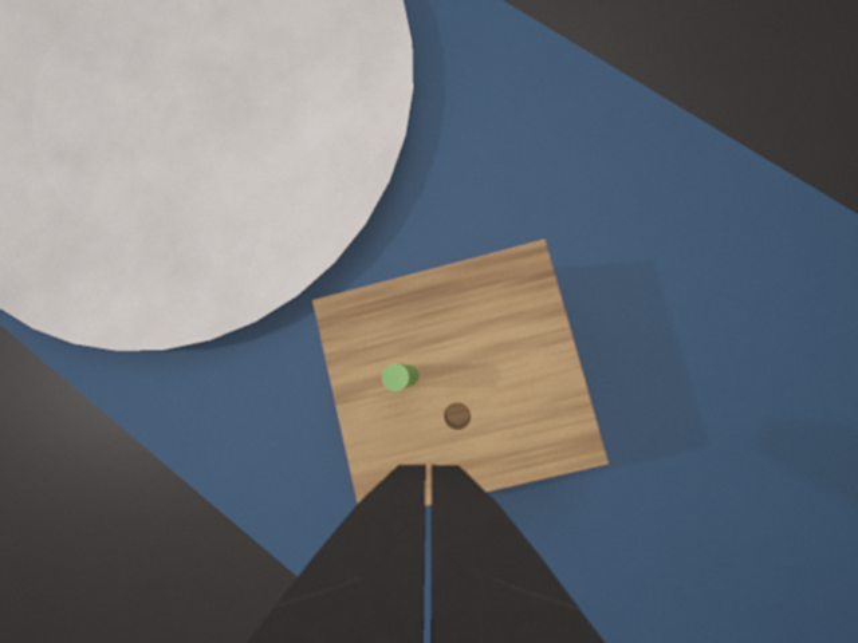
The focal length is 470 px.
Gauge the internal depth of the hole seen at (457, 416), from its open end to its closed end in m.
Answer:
0.016
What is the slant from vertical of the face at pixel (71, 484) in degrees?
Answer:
90
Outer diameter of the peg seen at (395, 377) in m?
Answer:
0.008
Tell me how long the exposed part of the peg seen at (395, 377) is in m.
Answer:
0.029
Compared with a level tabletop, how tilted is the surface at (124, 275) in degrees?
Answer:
15
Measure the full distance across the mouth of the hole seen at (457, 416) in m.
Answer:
0.010
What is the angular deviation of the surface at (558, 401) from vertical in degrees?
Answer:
90
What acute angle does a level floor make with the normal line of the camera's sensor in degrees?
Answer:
83
